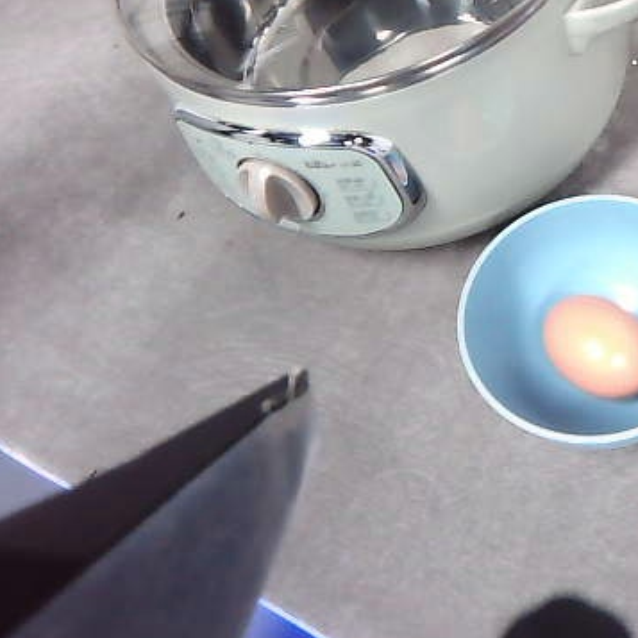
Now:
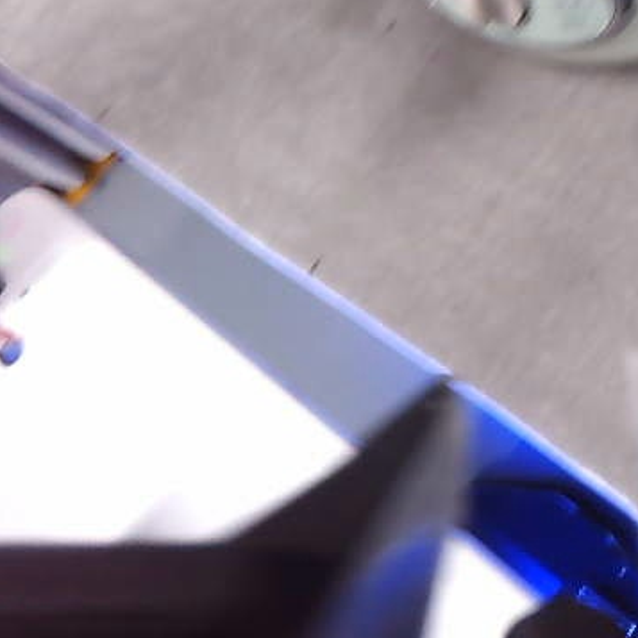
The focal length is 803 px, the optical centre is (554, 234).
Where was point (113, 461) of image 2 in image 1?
out of view
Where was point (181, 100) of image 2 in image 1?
out of view
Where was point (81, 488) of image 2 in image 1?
out of view
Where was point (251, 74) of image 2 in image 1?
[23, 268]
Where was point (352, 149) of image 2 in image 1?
[137, 344]
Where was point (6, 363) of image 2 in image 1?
out of view
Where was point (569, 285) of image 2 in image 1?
[370, 473]
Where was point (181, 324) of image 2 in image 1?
out of view
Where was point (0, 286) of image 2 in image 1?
out of view
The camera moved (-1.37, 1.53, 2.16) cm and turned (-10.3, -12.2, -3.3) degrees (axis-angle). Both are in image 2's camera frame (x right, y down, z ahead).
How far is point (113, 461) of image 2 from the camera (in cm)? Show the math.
In image 1: out of view, so can't triangulate
Depth ≈ 43.0 cm
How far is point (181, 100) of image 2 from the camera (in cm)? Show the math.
In image 1: out of view, so can't triangulate
Depth ≈ 52.4 cm
